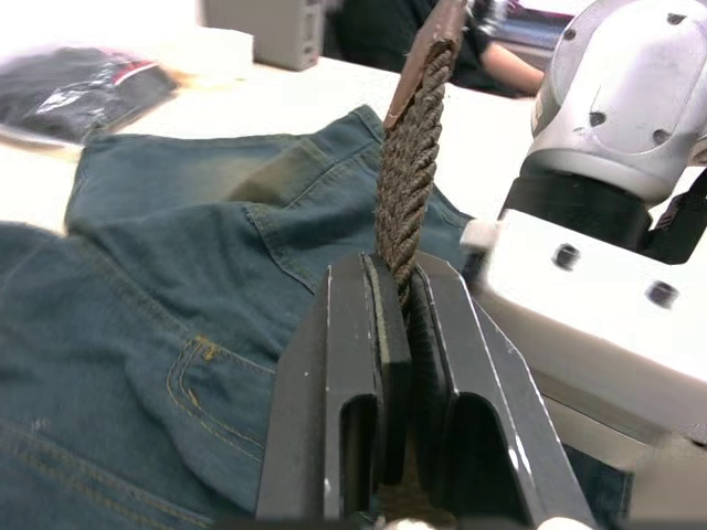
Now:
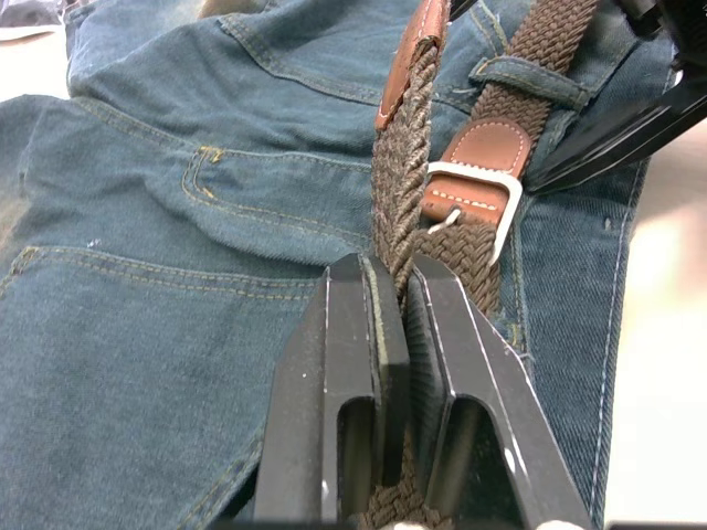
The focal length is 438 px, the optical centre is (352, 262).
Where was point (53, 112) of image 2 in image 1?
[48, 251]
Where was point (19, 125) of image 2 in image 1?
[4, 253]
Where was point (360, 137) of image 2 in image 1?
hidden
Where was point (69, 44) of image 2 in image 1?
[81, 167]
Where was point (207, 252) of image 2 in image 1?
[175, 474]
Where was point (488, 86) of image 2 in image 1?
hidden
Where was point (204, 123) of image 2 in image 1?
[206, 310]
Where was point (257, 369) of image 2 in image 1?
out of view
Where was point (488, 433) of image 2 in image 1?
on the gripper
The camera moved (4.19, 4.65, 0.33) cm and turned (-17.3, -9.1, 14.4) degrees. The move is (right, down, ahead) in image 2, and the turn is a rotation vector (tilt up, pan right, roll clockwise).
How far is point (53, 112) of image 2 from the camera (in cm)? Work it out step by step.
Match in image 1: (48, 251)
Lens distortion: small
With the camera's turn undone = (48, 251) rotated by (17.3, 9.1, -14.4) degrees = (125, 187)
Disparity in y = 187 − 112 = 75 px
Pixels from centre = 187 − 262 = -75 px
Depth = (focal length × move down − pixels from centre × move ahead) ÷ disparity = (438 × 4.65 − (-75) × 0.33) ÷ 75 = (2036.7 − (-24.75)) ÷ 75 = 2061.45 ÷ 75 = 27.5 cm
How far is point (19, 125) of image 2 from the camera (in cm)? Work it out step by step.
Match in image 1: (4, 253)
Lens distortion: small
With the camera's turn undone = (4, 253) rotated by (17.3, 9.1, -14.4) degrees = (91, 199)
Disparity in y = 199 − 125 = 74 px
Pixels from centre = 199 − 262 = -63 px
Depth = (focal length × move down − pixels from centre × move ahead) ÷ disparity = (438 × 4.65 − (-63) × 0.33) ÷ 74 = (2036.7 − (-20.79)) ÷ 74 = 2057.49 ÷ 74 = 27.8 cm
